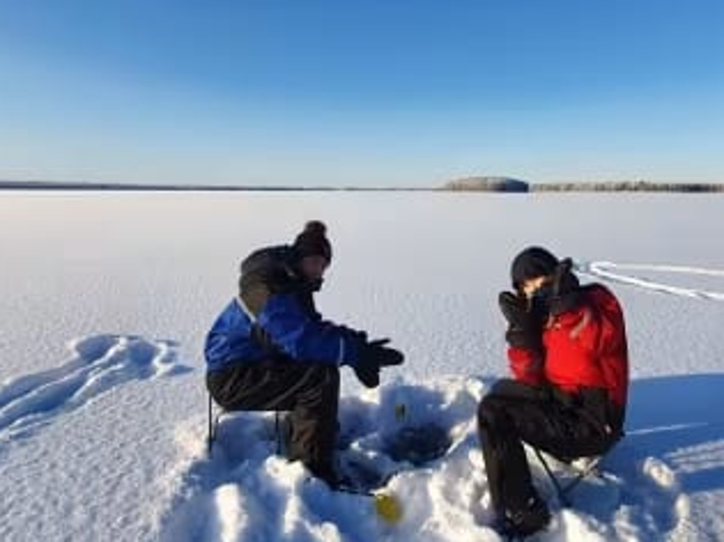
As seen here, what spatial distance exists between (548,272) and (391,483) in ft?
4.23

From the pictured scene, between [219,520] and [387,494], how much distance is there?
78 cm

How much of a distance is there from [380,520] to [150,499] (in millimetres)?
1155

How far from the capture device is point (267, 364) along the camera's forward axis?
362cm

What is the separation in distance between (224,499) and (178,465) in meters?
0.59

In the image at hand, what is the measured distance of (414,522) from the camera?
120 inches

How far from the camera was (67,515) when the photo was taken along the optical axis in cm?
326

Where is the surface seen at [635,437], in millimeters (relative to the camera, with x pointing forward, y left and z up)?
(3979, -1702, -1009)

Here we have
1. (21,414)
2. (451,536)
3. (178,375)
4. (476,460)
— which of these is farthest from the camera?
(178,375)

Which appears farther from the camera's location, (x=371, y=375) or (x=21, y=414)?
(x=21, y=414)

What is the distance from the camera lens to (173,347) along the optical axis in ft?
20.1

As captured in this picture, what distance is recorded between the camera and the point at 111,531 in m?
3.11

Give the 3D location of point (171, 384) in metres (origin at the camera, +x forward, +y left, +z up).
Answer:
(5.11, 1.45, -0.84)

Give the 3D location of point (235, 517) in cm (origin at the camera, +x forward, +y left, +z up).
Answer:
(308, 56, -110)

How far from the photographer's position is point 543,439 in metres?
3.00

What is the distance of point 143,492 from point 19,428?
1.36 metres

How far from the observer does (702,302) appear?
7942 millimetres

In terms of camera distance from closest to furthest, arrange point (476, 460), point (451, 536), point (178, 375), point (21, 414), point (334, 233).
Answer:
1. point (451, 536)
2. point (476, 460)
3. point (21, 414)
4. point (178, 375)
5. point (334, 233)

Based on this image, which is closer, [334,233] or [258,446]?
[258,446]

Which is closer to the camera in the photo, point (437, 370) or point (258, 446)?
point (258, 446)

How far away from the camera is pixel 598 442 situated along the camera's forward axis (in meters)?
2.99

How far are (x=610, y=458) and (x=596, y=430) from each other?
88 cm

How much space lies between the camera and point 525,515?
289 centimetres
